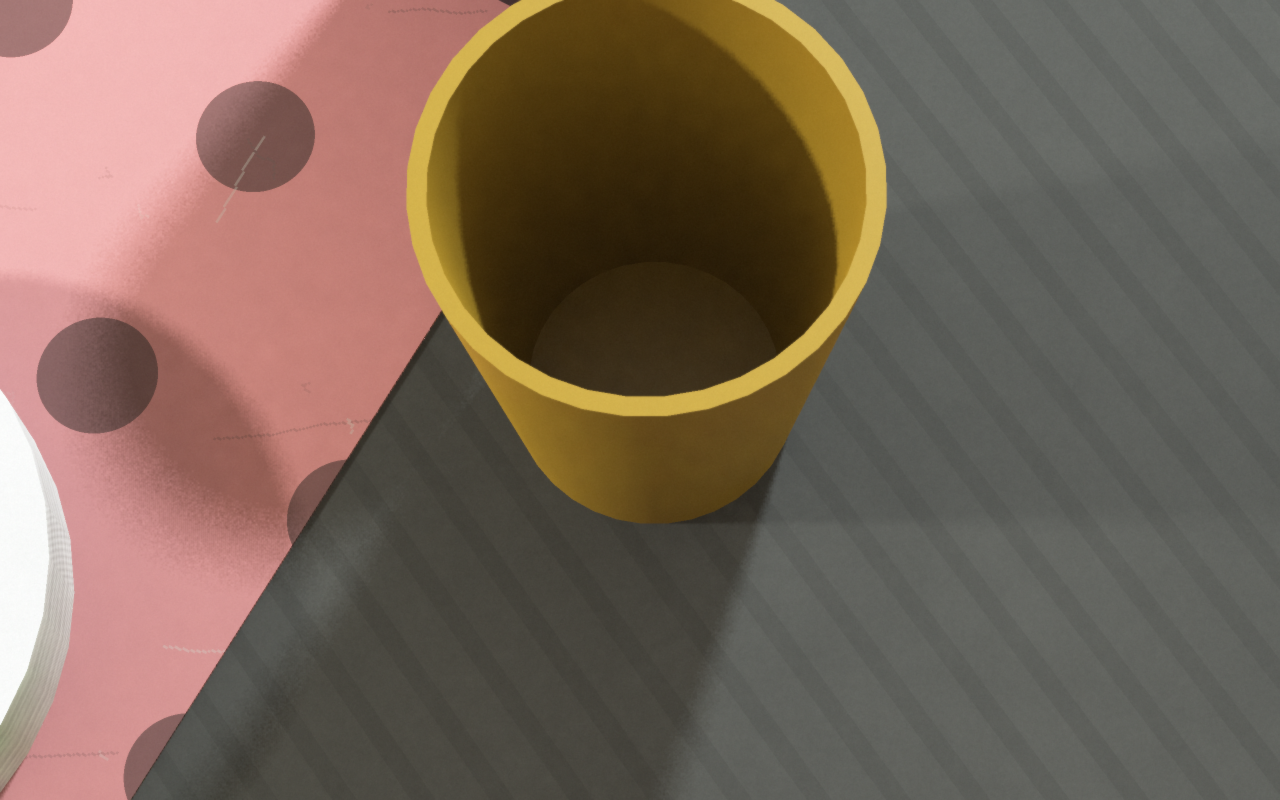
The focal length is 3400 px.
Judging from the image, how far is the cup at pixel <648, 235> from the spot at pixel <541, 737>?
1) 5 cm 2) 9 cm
2) 9 cm

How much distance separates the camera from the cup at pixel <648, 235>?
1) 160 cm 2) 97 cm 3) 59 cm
3) 59 cm

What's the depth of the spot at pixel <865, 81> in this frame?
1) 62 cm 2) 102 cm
1) 62 cm

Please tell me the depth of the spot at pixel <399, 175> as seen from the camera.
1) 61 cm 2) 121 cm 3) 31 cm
1) 61 cm

